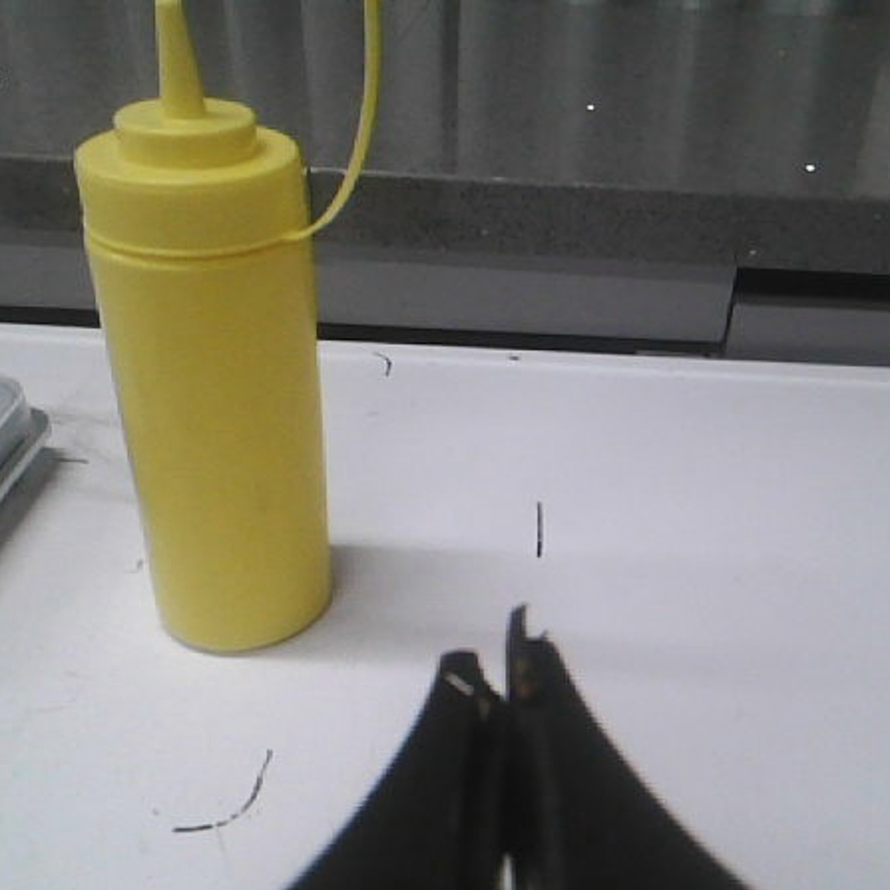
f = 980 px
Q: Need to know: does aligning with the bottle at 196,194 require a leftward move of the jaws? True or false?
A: True
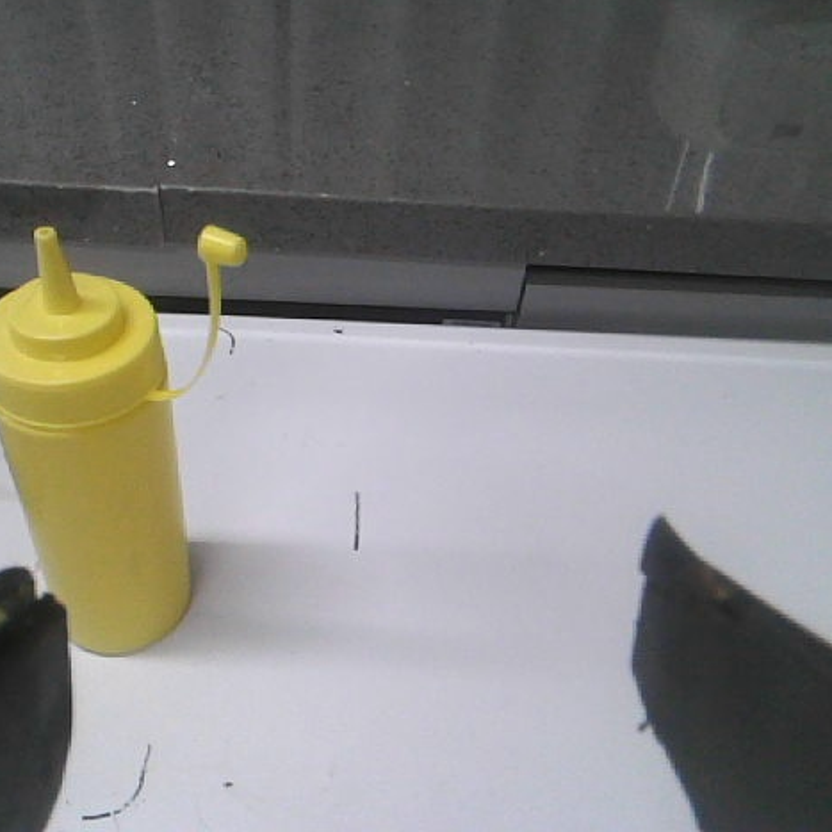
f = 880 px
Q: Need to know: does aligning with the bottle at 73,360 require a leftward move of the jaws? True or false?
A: True
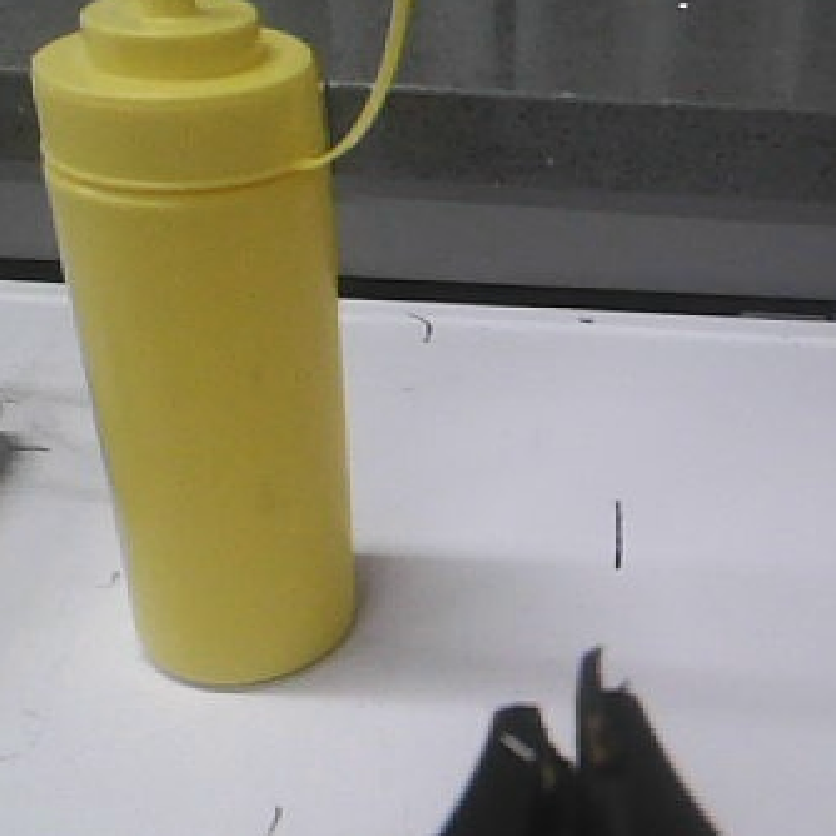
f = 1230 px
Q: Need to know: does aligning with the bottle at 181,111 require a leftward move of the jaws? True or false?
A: True
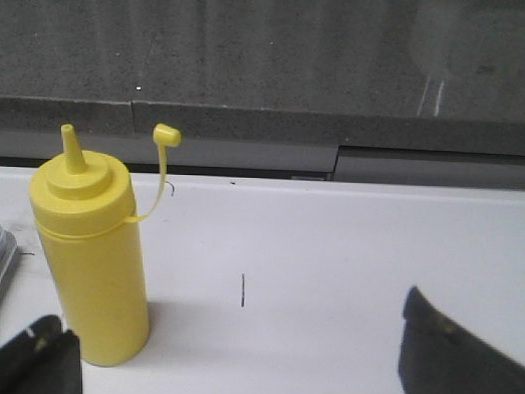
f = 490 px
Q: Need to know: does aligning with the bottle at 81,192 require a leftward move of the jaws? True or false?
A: True
